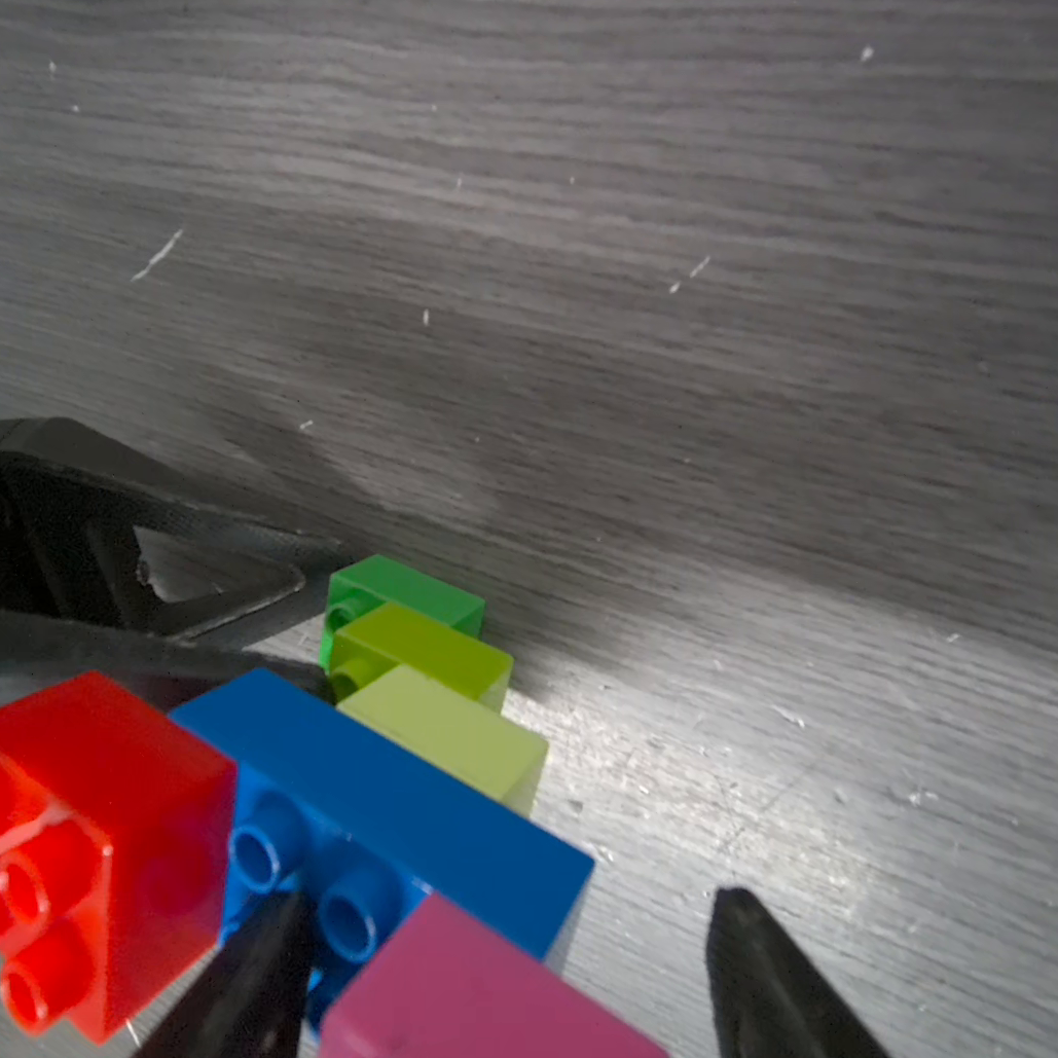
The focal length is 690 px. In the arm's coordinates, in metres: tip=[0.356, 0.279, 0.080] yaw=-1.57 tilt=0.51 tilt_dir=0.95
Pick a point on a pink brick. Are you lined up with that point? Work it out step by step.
Pink brick: at (466, 1046)
Spot straight below the gripper: (534, 920)
Error right in the image ≈ 0.004 m
Error up in the image ≈ 0.006 m (as if seen from straight overhead; perspective puts the point's pixel below the landing spot)
Image right, in the arm's axes = (cos(yaw), sin(yaw)) = (cos(-1.57), sin(-1.57)) = (0.001, -1.000)
Image up, in the arm's axes = (-sin(yaw), cos(yaw)) = (1.000, 0.001)
Move = error right × image right + error up × image up = 0.004 × (0.001, -1.000) + 0.006 × (1.000, 0.001) = (0.006, -0.004) m
Goal = tip + move = (0.356, 0.279) + (0.006, -0.004) = (0.362, 0.275) m
Distance to move = √(0.006² + (-0.004)²) = 0.007 m
Lined up (within 0.02 m)? 0.007 < 0.02, so yes
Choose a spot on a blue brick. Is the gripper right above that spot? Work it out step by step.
Blue brick: at (369, 832)
Spot straight below the gripper: (534, 920)
Error right in the image ≈ -0.018 m
Error up in the image ≈ 0.014 m
Image right, in the arm's axes = (cos(yaw), sin(yaw)) = (cos(-1.57), sin(-1.57)) = (0.001, -1.000)
Image up, in the arm's axes = (-sin(yaw), cos(yaw)) = (1.000, 0.001)
Move = error right × image right + error up × image up = -0.018 × (0.001, -1.000) + 0.014 × (1.000, 0.001) = (0.014, 0.018) m
Goal = tip + move = (0.356, 0.279) + (0.014, 0.018) = (0.370, 0.297) m
Distance to move = √(0.014² + 0.018²) = 0.023 m
Lined up (within 0.02 m)? 0.023 ≥ 0.02, so no
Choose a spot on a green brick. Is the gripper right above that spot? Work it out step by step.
Green brick: at (390, 639)
Spot straight below the gripper: (534, 920)
Error right in the image ≈ -0.047 m
Error up in the image ≈ 0.021 m
Image right, in the arm's axes = (cos(yaw), sin(yaw)) = (cos(-1.57), sin(-1.57)) = (0.001, -1.000)
Image up, in the arm's axes = (-sin(yaw), cos(yaw)) = (1.000, 0.001)
Move = error right × image right + error up × image up = -0.047 × (0.001, -1.000) + 0.021 × (1.000, 0.001) = (0.021, 0.047) m
Goal = tip + move = (0.356, 0.279) + (0.021, 0.047) = (0.377, 0.326) m
Distance to move = √(0.021² + 0.047²) = 0.051 m
Lined up (within 0.02 m)? 0.051 ≥ 0.02, so no
